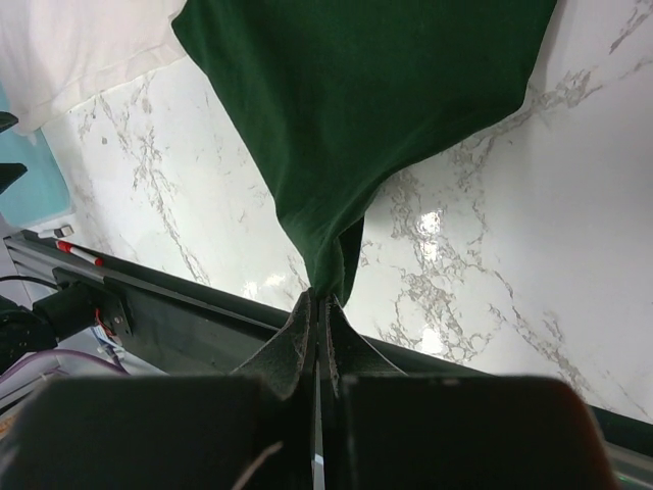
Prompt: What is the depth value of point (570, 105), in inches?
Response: 6.6 in

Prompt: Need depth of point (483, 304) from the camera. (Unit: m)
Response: 0.226 m

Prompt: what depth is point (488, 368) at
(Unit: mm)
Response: 240 mm

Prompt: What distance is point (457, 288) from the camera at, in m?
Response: 0.231 m

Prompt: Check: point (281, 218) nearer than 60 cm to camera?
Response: yes

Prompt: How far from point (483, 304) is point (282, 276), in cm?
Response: 15.4 cm

